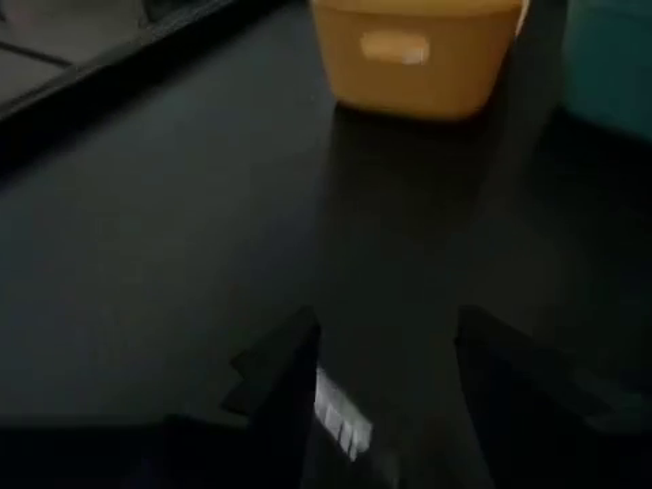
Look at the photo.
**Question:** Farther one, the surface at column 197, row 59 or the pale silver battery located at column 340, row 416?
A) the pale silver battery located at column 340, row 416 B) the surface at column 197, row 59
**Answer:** B)

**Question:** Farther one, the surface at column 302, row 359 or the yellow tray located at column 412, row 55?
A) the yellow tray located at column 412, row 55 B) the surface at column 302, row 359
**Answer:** A)

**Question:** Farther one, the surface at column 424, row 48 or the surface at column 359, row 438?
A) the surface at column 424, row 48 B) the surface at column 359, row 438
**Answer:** A)

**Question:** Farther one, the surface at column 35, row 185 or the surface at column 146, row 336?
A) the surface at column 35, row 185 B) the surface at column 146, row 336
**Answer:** A)

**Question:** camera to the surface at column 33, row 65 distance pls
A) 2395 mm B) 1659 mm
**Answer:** A)

